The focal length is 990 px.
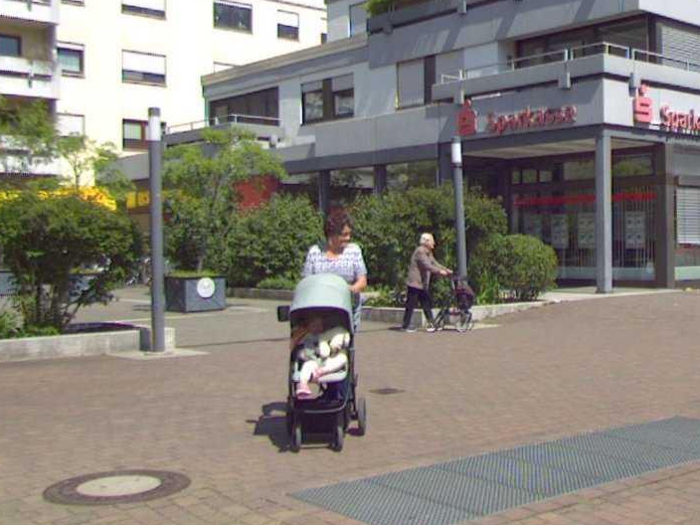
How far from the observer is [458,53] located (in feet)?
86.8

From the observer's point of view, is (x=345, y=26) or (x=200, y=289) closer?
(x=200, y=289)

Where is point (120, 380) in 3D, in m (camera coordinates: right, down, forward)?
(-2.20, 1.11, 10.07)

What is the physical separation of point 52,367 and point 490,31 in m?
17.0

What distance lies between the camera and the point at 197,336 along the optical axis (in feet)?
50.0

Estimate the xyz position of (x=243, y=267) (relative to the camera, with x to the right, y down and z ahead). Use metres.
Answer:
(-2.76, 0.11, 26.90)

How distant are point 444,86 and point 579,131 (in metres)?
4.36

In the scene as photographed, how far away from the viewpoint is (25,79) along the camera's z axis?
36987 mm

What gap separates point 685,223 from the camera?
855 inches

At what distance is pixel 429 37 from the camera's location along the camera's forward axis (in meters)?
27.2

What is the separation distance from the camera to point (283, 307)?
710 centimetres

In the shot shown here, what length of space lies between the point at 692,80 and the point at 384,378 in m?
15.3

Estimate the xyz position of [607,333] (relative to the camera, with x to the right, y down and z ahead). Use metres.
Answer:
(3.63, 0.97, 13.62)

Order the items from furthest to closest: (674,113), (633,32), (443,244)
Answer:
(633,32) → (674,113) → (443,244)

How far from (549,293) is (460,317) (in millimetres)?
5648

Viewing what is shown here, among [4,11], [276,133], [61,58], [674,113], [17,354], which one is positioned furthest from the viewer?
[61,58]

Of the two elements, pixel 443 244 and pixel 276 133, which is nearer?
pixel 443 244

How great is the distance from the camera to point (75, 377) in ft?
34.4

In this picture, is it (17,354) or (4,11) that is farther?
(4,11)

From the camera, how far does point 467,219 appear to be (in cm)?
1707

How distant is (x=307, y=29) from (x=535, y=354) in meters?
37.0

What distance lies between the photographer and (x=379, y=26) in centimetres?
2898

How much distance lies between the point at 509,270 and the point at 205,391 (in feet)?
35.6
